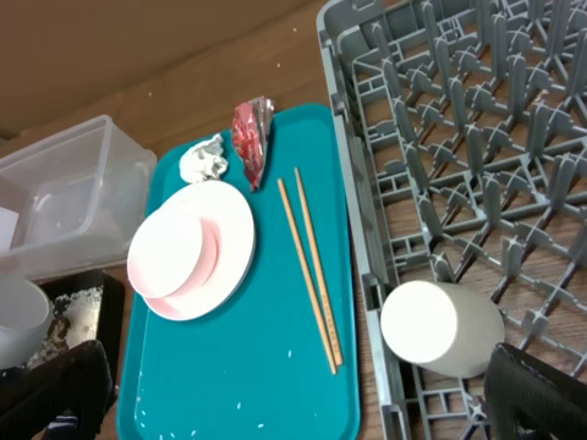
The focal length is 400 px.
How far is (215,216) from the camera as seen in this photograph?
511 mm

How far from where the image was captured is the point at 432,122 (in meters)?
0.437

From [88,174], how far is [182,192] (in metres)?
0.251

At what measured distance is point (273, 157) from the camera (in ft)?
1.736

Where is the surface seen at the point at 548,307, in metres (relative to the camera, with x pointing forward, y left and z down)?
(0.324, -0.210, 0.072)

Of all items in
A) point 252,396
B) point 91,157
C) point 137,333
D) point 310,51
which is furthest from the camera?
point 91,157

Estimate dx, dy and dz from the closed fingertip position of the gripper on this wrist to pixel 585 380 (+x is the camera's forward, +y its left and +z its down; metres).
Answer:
(0.204, -0.222, 0.088)

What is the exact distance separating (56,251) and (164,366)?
22.6cm

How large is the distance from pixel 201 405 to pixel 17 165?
0.515 meters

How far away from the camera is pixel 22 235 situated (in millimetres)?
709

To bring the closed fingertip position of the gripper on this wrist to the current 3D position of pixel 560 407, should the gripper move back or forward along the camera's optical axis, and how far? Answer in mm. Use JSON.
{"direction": "back", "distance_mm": 26}

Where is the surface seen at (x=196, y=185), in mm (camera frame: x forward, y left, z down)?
(538, 131, -47)

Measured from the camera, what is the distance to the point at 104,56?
709 mm

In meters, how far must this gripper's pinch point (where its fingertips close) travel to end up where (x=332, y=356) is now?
0.318

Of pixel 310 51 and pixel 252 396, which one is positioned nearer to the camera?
pixel 252 396

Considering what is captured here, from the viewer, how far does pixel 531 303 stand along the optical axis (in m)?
0.336

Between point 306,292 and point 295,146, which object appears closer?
point 306,292

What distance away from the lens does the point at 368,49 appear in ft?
1.624

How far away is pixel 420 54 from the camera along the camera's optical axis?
18.26 inches

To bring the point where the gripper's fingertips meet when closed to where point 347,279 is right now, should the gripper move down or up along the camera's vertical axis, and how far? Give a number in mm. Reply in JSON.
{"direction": "down", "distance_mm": 27}

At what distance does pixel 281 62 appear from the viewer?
0.595 meters

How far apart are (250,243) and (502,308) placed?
0.882 feet

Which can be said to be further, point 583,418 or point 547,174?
point 547,174

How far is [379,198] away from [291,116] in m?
0.184

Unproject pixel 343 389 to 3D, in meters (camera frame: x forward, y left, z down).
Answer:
(0.382, -0.048, 0.163)

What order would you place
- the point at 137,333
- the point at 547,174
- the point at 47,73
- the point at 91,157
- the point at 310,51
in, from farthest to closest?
the point at 47,73 > the point at 91,157 > the point at 310,51 > the point at 137,333 > the point at 547,174

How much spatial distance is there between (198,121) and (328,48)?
282mm
